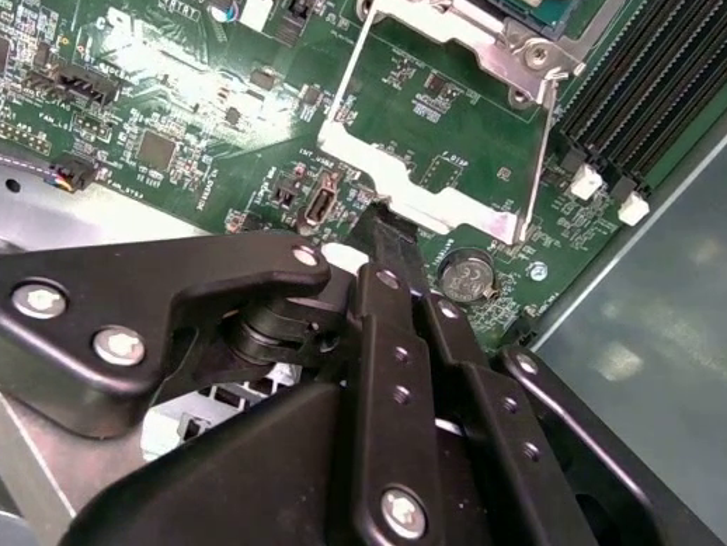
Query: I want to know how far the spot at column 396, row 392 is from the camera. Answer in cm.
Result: 8.6 centimeters
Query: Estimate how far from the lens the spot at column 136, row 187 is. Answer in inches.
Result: 7.7 inches
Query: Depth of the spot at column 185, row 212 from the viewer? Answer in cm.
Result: 20.2 centimeters
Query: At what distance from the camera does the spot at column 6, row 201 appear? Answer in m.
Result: 0.212 meters
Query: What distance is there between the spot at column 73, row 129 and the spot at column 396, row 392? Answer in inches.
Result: 6.2 inches
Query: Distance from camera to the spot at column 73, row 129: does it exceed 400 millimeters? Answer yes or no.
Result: no
